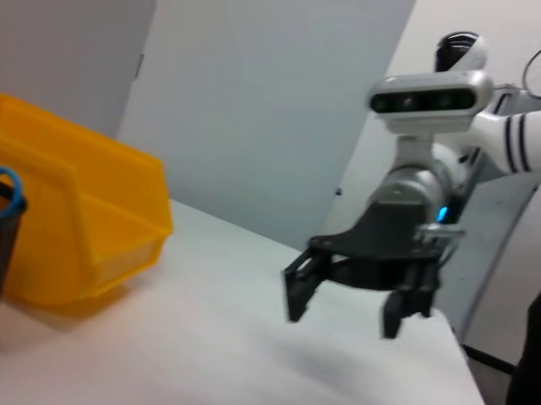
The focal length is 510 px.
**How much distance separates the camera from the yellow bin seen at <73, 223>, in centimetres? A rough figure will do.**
Roughly 37 centimetres.

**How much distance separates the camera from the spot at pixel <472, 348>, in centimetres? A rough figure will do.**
Roughly 244 centimetres.

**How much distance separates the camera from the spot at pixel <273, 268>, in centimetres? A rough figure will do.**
Roughly 70 centimetres.

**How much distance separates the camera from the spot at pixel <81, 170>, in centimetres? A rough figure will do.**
Roughly 51 centimetres.

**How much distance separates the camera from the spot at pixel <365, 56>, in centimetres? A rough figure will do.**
Roughly 87 centimetres.

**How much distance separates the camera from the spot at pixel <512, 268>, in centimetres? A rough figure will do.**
Roughly 236 centimetres.

